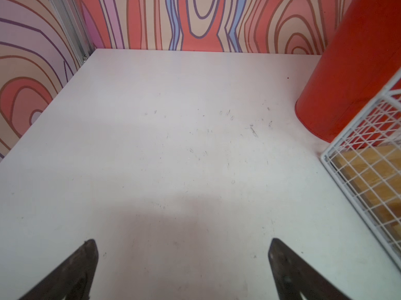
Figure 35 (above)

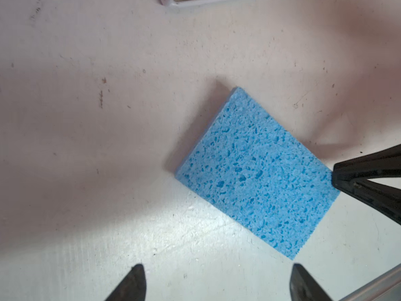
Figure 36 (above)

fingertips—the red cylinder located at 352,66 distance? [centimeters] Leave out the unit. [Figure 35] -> 21.6
